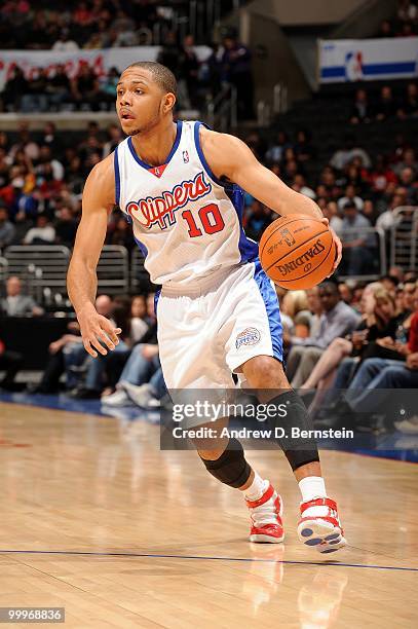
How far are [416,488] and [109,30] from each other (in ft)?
60.2

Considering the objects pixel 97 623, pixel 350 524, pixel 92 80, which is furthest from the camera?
pixel 92 80

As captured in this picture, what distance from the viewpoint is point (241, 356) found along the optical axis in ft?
16.2

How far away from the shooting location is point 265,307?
16.8ft

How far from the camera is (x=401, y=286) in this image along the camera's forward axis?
10.9 metres

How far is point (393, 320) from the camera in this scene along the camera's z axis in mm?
9977

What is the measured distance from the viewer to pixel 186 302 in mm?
5258

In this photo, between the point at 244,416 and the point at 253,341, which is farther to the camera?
the point at 244,416

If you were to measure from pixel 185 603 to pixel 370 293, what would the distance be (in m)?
6.41

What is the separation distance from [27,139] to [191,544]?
17.3m

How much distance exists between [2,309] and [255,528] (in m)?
11.0

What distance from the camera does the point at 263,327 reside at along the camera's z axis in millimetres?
5023

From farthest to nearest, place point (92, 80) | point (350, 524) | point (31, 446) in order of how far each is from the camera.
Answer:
point (92, 80)
point (31, 446)
point (350, 524)

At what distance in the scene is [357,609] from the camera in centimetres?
404

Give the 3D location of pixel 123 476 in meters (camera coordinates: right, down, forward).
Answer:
(-0.58, 1.10, 7.64)

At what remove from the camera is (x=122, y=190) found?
17.3 ft

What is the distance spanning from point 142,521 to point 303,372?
14.9 feet

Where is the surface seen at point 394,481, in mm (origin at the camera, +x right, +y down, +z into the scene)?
(1234, 1108, 7445)

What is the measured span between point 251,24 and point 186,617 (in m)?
20.8

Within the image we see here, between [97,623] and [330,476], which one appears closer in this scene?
[97,623]

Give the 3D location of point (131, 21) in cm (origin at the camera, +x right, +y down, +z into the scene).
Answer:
(-164, -623, 2381)

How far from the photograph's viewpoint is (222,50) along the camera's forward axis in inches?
872

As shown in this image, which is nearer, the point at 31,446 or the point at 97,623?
the point at 97,623
